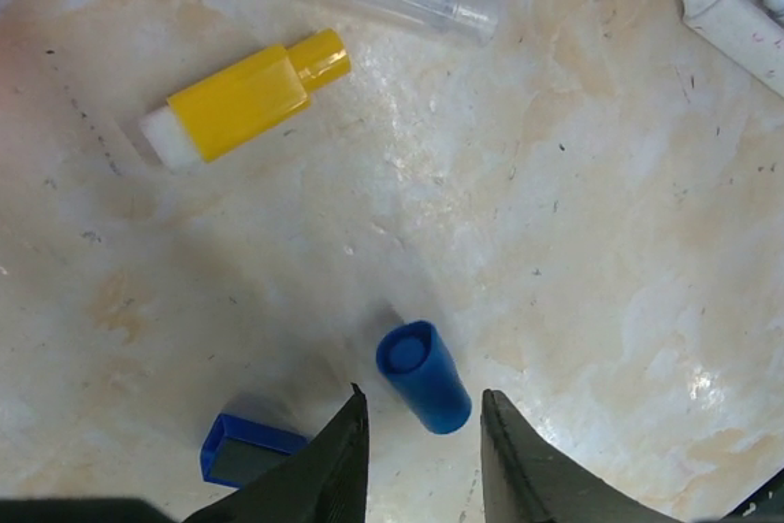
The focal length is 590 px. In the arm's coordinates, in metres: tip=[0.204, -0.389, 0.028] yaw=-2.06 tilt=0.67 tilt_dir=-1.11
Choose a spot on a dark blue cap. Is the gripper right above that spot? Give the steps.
Dark blue cap: pixel (244, 449)
Going straight down, the gripper lands at: (429, 405)
Error right in the image ≈ -0.046 m
Error up in the image ≈ -0.004 m
Image right, in the arm's axes = (cos(yaw), sin(yaw)) = (cos(-2.06), sin(-2.06)) = (-0.470, -0.883)
Image up, in the arm's axes = (-sin(yaw), cos(yaw)) = (0.883, -0.470)
Move = error right * image right + error up * image up = -0.046 * (-0.470, -0.883) + (-0.004) * (0.883, -0.470) = (0.018, 0.042) m
Target = tip + move = (0.204, -0.389) + (0.018, 0.042) = (0.222, -0.347) m
Length of the move = sqrt(0.018^2 + 0.042^2) = 0.046 m
Lined up (within 0.02 m)? 0.046 >= 0.02, so no
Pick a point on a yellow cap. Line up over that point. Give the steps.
Yellow cap: pixel (244, 100)
Going straight down, the gripper lands at: (429, 405)
Error right in the image ≈ -0.039 m
Error up in the image ≈ 0.071 m
Image right, in the arm's axes = (cos(yaw), sin(yaw)) = (cos(-2.06), sin(-2.06)) = (-0.470, -0.883)
Image up, in the arm's axes = (-sin(yaw), cos(yaw)) = (0.883, -0.470)
Move = error right * image right + error up * image up = -0.039 * (-0.470, -0.883) + 0.071 * (0.883, -0.470) = (0.081, 0.001) m
Target = tip + move = (0.204, -0.389) + (0.081, 0.001) = (0.285, -0.388) m
Length of the move = sqrt(0.081^2 + 0.001^2) = 0.081 m
Lined up to begin with (within 0.02 m)? 0.081 >= 0.02, so no
